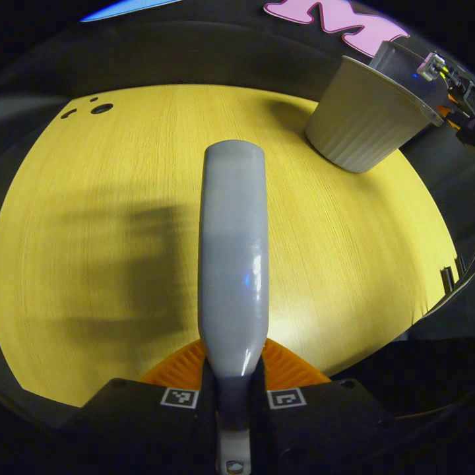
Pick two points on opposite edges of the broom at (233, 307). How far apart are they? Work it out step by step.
Physical span ≈ 3.6 cm
Opposite edges: (198, 307), (268, 307)
Span in the image = 268 - 198 = 70 px
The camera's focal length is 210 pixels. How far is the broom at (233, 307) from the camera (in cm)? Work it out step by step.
Distance = focal length × physical span / span in the image = 210 × 3.6 / 70 = 10.8 cm
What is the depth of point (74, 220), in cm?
23.0
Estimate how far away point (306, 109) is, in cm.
44.2
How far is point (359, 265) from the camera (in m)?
0.279
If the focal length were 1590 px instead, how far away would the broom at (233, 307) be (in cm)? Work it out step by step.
Distance = focal length × physical span / span in the image = 1590 × 3.6 / 70 = 81.8 cm
